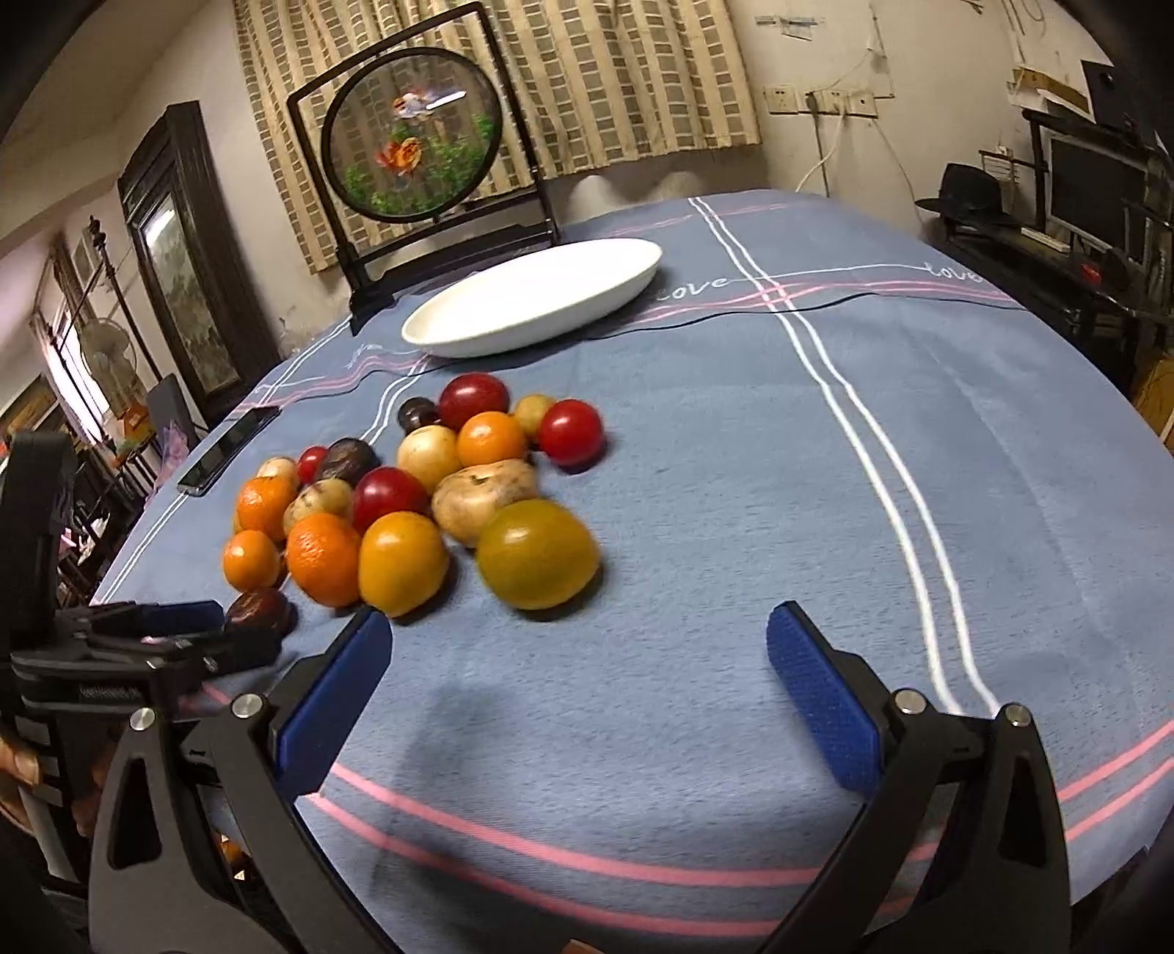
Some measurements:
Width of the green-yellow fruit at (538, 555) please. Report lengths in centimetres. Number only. 3.9
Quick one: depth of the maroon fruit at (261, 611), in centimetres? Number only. 16.9
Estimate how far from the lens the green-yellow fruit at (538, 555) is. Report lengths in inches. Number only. 5.6
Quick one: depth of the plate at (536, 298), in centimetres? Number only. 43.7
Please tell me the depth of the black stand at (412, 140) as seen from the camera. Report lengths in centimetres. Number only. 50.2
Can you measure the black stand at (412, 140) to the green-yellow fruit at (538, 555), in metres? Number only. 0.686
